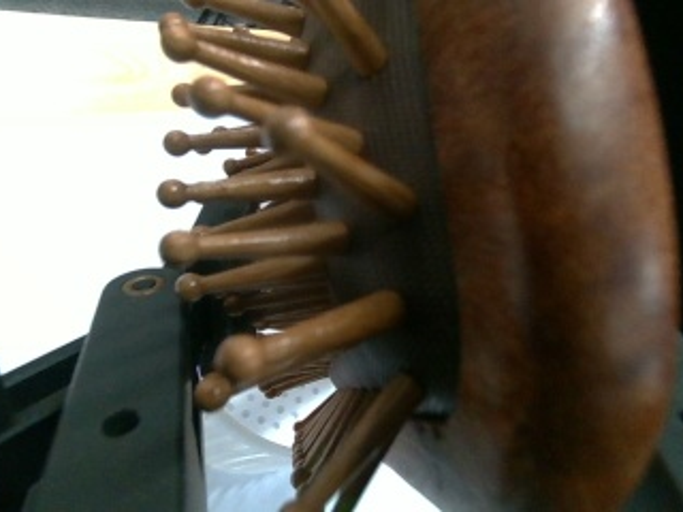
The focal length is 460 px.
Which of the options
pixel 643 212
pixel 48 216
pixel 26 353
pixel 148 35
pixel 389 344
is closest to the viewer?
pixel 643 212

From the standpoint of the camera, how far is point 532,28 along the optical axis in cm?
4.8

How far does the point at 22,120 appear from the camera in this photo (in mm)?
228

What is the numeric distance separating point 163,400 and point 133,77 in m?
0.288

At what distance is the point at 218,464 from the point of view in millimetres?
191

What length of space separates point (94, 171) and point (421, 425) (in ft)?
0.750

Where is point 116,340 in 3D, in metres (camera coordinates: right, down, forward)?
(-0.036, 0.014, 0.072)

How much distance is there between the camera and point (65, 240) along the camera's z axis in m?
0.211

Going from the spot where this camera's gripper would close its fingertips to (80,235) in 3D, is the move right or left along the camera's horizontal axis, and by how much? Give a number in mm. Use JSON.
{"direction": "left", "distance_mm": 125}

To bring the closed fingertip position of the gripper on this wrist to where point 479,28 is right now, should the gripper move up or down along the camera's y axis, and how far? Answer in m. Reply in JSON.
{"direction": "up", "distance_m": 0.020}

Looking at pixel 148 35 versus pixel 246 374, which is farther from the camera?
pixel 148 35

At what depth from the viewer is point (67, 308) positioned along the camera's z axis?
7.78 inches

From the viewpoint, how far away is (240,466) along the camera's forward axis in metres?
0.194

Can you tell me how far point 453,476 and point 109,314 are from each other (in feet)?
0.202

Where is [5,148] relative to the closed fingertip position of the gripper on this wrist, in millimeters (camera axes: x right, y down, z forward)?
(-163, -48, 108)

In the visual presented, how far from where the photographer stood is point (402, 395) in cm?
6.9

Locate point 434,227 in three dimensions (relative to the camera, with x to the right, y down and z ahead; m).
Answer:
(0.012, -0.004, 0.062)

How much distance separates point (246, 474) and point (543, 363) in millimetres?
177

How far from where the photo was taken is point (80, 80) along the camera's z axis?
26.8 centimetres

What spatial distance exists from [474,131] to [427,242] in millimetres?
16

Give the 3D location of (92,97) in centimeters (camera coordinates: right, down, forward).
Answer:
(-14.8, -9.4, 26.6)

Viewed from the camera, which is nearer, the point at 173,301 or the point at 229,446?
the point at 173,301

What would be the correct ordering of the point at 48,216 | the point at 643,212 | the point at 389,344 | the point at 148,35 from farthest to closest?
the point at 148,35
the point at 48,216
the point at 389,344
the point at 643,212

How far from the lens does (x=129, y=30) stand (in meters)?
0.310

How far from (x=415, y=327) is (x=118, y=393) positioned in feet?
0.140

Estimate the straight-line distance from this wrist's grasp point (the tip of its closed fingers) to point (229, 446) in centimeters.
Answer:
12.8

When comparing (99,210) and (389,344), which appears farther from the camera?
(99,210)
